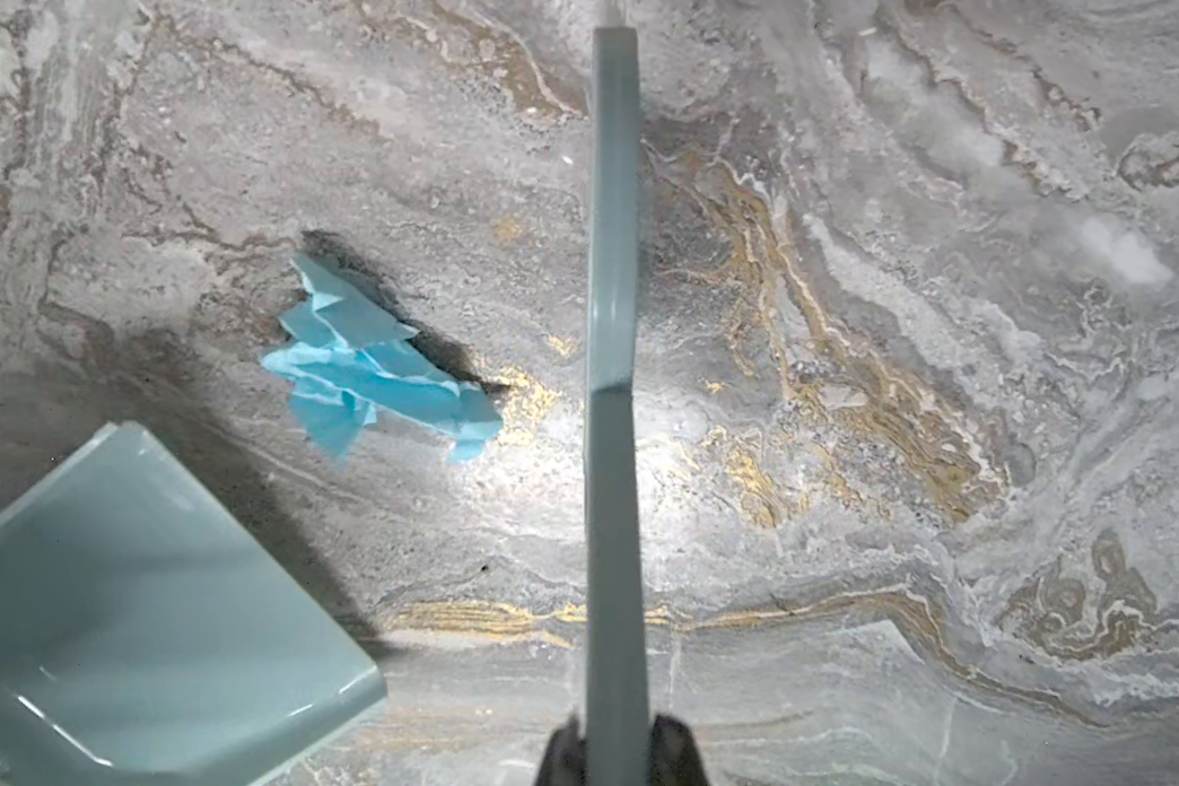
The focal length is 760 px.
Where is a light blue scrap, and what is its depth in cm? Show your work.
Position in the image: (380, 365)
Edges: (311, 440), (410, 326)
Size in pixels = sqrt((410 - 311)^2 + (440 - 326)^2) = 151 px
True size ≈ 5.0 cm
Distance from the camera = focal length * true size / size in pixels = 760 * 5.0 / 151 = 25.2 cm
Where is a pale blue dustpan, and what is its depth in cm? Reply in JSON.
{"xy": [108, 642], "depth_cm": 27.6}
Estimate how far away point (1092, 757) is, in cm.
28.7
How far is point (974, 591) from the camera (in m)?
0.270
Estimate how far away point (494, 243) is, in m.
0.242
